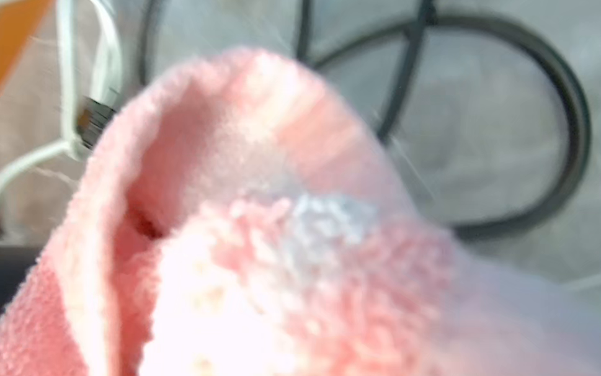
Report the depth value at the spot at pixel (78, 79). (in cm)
Its depth is about 39.7 cm.

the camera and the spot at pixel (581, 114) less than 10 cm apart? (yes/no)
No

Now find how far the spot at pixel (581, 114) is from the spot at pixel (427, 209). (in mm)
Looks like 63 mm.

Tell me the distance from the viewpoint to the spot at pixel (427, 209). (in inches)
Roughly 7.5 in from the viewpoint.

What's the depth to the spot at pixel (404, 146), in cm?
Maybe 20.2 cm.

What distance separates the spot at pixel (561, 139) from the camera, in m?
0.168 m from the camera.

